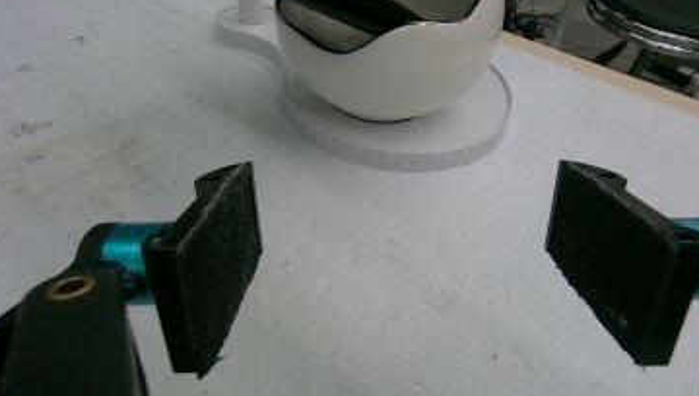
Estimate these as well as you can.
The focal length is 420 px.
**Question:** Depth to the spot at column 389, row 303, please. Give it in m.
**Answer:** It's roughly 0.197 m from the lens.

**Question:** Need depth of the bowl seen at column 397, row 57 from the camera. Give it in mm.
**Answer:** The depth is 210 mm.

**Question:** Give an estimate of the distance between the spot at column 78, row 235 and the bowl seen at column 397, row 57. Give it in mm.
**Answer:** Estimated: 181 mm.

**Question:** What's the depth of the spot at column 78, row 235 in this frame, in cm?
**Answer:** It's about 21.5 cm away.

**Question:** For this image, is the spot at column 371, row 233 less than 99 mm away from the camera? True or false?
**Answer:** False.

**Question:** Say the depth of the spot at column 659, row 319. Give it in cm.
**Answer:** 7.4 cm from the camera.

